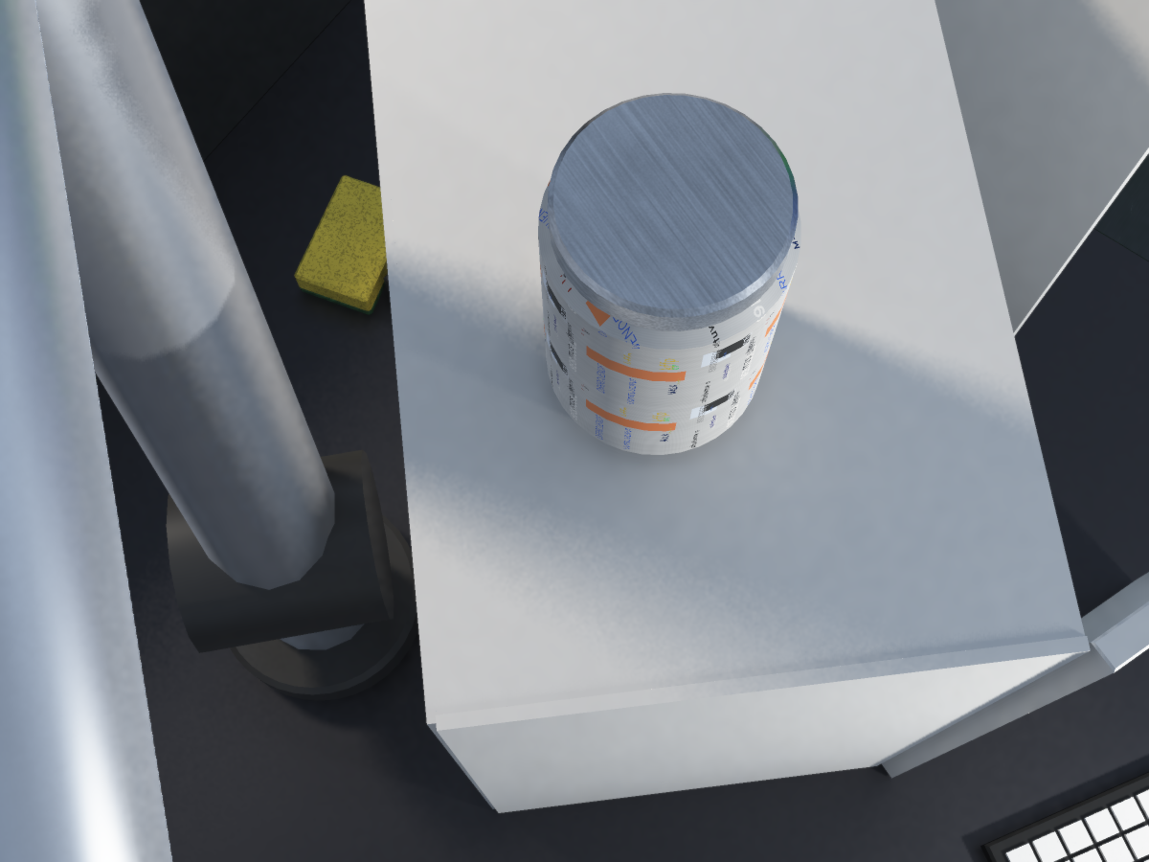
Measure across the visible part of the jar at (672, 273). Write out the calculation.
Real size ~ 8.3 cm
Endpoints: (541, 273), (793, 273)
Apparent size = 793 - 541 = 252 px
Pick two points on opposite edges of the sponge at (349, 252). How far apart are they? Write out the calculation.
Real size ~ 9.3 cm
Endpoints: (332, 302), (373, 185)
Apparent size = sqrt((373 - 332)**2 + (302 - 185)**2) = 124 px
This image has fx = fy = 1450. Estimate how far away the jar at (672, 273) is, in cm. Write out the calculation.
Depth = focal length * real size / apparent size = 1450 * 8.3 / 252 = 47.8 cm
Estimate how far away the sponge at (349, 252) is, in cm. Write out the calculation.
Depth = focal length * real size / apparent size = 1450 * 9.3 / 124 = 108.8 cm
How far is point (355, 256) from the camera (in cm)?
105.3
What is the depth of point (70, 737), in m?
0.346
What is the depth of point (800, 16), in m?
0.649
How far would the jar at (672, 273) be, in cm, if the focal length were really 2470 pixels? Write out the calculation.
Depth = focal length * real size / apparent size = 2470 * 8.3 / 252 = 81.4 cm
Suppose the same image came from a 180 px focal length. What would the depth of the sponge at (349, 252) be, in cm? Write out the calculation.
Depth = focal length * real size / apparent size = 180 * 9.3 / 124 = 13.5 cm
